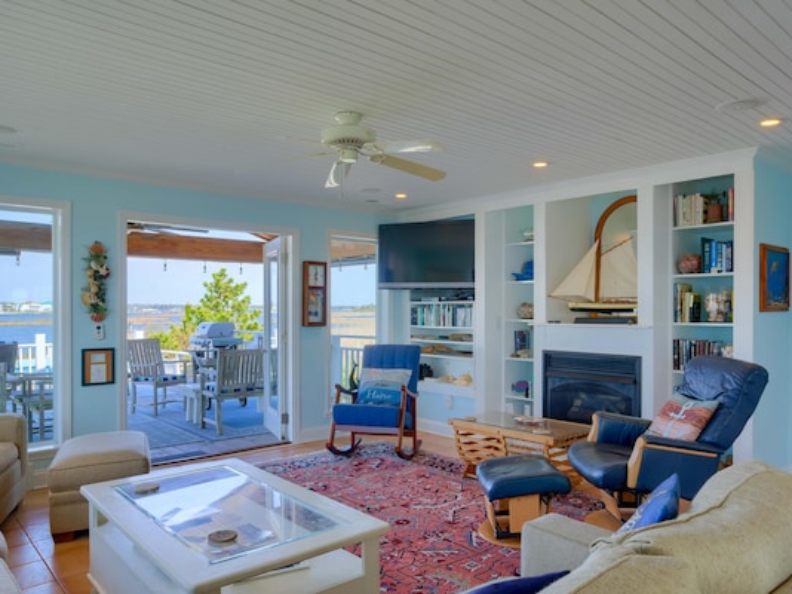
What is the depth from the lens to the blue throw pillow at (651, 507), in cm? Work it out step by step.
Edge pixels: (619, 532), (677, 474)
Actual span across the view ≈ 21.4 cm
Span in pixels = √((677 - 619)² + (532 - 474)²) = 82 px
Focal length ≈ 580 px
Depth = focal length · actual span / span in pixels = 580 · 21.4 / 82 = 151.4 cm
